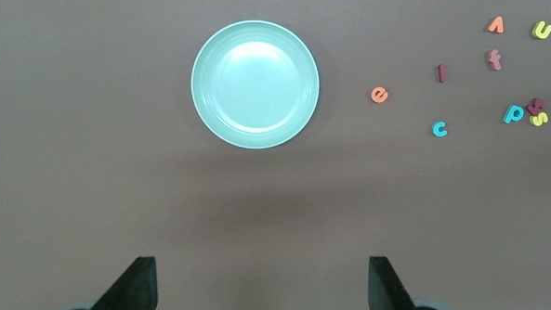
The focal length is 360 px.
The side offset from the fingertips to the green plate @ 255,73 works out to 38 millimeters to the left.
To be level with the green plate @ 255,73, the gripper must still advance 416 millimeters.
